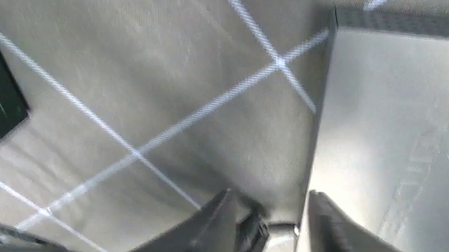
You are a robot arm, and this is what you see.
Lining my fingers up with the dark grey metal box-shaped switch at column 440, row 111 takes a sideways move of 7.2cm to the right.
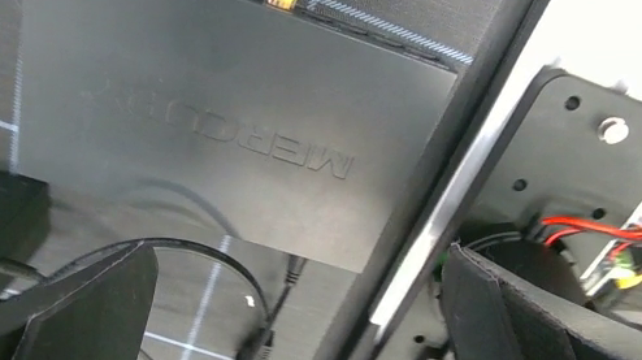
Lining my fingers up with the dark grey metal box-shaped switch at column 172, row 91 takes a sideways move of 4.9cm to the left.
